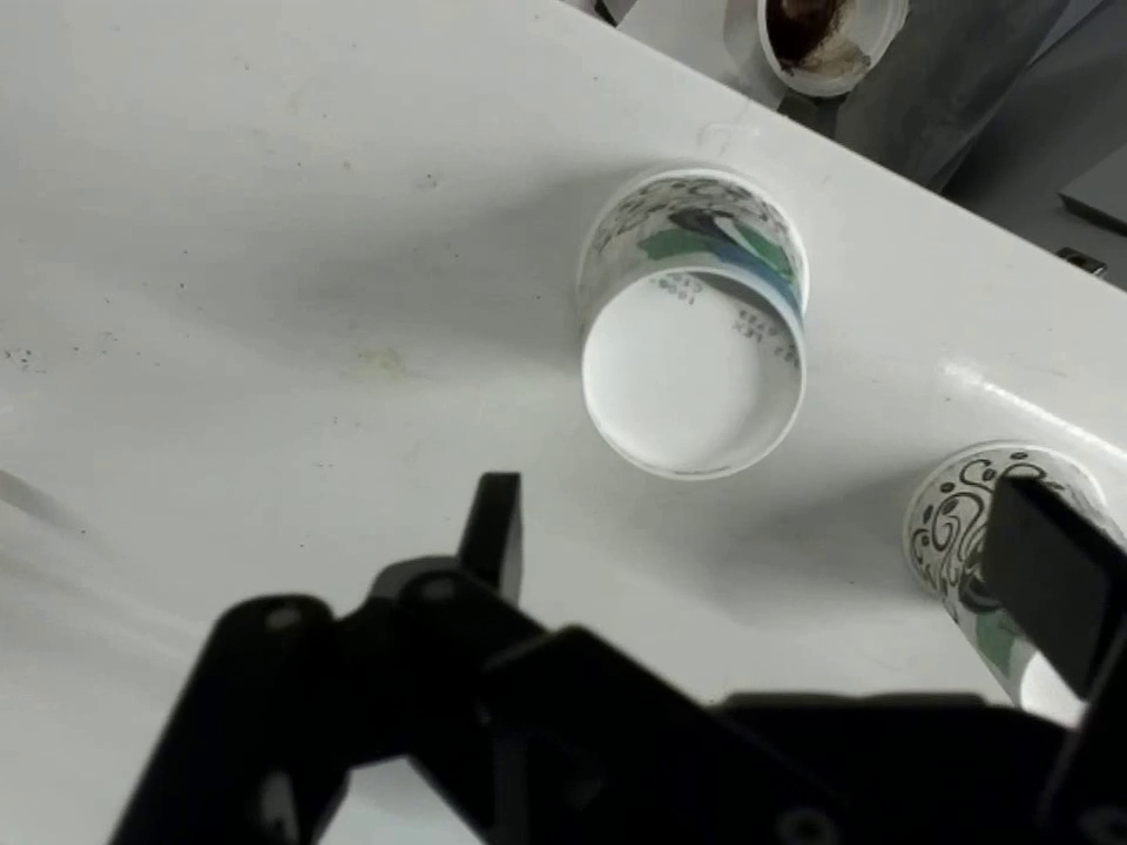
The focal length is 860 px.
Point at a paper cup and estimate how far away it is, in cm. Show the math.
Pixel: (694, 256)
Opposite edges: (582, 322), (802, 322)
Apparent size = 802 - 582 = 220 px
Actual size ~ 6.4 cm
Depth = focal length * actual size / apparent size = 860 * 6.4 / 220 = 25.0 cm
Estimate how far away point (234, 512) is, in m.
0.43
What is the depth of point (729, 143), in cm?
34.9
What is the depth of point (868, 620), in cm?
42.1
